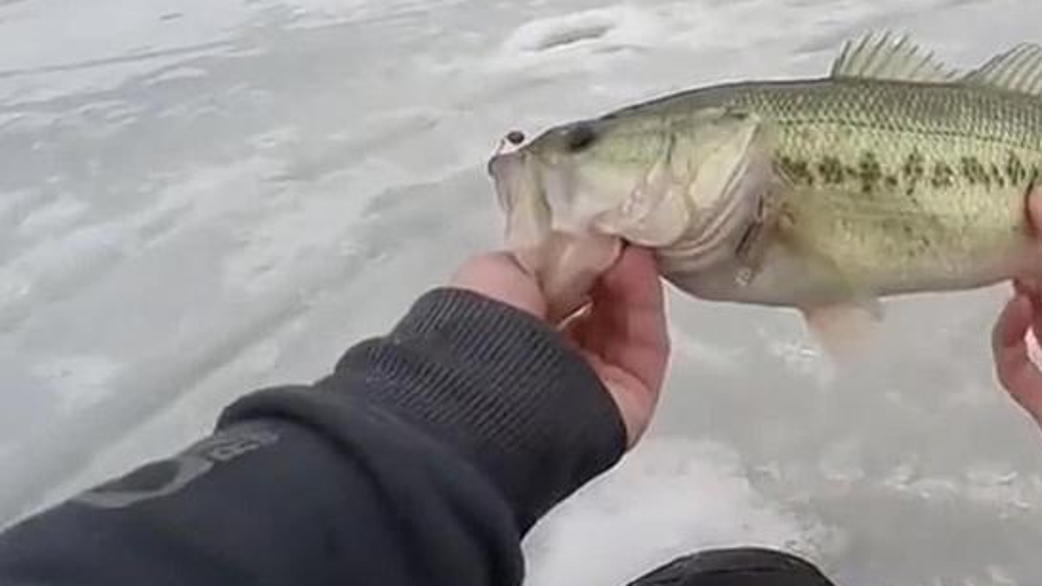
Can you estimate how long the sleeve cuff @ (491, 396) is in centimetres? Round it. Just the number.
11
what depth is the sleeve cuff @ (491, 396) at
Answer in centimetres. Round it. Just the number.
94
